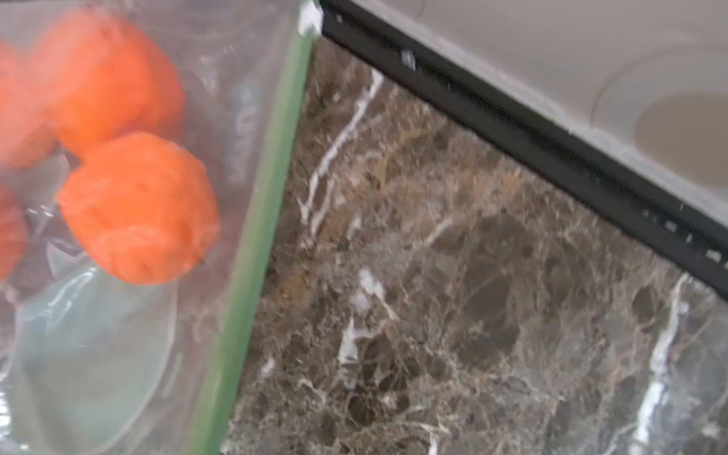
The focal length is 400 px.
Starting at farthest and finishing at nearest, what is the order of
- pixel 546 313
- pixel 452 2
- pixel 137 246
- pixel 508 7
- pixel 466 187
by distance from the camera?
pixel 452 2, pixel 508 7, pixel 466 187, pixel 546 313, pixel 137 246

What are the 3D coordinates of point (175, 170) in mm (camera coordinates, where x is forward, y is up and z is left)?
(174, 24, 85)

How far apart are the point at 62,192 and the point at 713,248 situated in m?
0.321

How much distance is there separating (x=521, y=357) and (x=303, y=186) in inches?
5.19

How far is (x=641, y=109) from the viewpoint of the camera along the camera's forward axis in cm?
23.7

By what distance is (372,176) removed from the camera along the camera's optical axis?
0.710ft

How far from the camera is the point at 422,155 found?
218mm

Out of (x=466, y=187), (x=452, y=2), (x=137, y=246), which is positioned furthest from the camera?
(x=452, y=2)

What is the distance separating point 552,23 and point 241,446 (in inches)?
10.14

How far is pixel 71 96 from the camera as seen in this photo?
18.3 cm

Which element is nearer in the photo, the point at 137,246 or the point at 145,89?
the point at 137,246

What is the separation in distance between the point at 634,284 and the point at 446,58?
0.556ft

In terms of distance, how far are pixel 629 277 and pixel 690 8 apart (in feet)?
0.347

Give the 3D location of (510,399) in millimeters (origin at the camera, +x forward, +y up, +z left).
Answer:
(177, -71, -63)

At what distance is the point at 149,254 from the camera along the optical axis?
0.547 feet

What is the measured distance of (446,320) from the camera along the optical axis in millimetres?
190

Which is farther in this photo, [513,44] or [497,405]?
[513,44]

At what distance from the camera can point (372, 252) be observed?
0.667 feet

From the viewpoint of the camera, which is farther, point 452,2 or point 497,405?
point 452,2

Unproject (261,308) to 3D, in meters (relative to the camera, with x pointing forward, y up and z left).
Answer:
(0.198, -0.039, 0.053)

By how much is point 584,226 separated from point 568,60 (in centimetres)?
9.6

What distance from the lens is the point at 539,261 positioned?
0.643 feet

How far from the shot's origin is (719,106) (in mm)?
211
